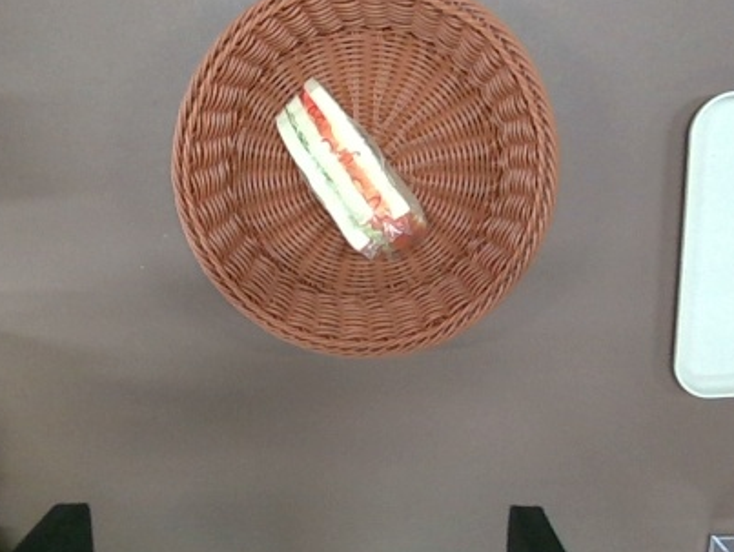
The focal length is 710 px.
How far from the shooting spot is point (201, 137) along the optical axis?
54.2 centimetres

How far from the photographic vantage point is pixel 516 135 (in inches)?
21.76

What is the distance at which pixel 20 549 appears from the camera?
0.12 meters

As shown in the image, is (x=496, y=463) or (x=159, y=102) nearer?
(x=159, y=102)

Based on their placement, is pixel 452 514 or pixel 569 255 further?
pixel 452 514

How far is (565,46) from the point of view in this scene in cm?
57.1

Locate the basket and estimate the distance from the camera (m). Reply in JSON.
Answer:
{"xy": [481, 62], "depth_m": 0.538}

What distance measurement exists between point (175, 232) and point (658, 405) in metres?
0.46

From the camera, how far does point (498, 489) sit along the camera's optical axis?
0.66 metres

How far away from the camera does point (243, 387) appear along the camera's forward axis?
2.083 feet

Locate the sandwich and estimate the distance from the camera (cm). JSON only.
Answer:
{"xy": [348, 166], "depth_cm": 49.3}

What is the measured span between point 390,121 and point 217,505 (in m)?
0.39

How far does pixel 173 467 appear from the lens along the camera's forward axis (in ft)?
2.14

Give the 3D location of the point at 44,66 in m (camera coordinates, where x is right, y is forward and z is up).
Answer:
(-0.262, 0.571, 0.170)

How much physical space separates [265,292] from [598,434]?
33.2cm

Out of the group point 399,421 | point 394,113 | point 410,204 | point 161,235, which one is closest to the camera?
point 410,204

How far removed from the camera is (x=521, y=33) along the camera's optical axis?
568mm

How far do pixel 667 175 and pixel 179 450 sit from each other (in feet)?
1.62

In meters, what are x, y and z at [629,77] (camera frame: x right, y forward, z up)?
(0.213, 0.577, 0.161)
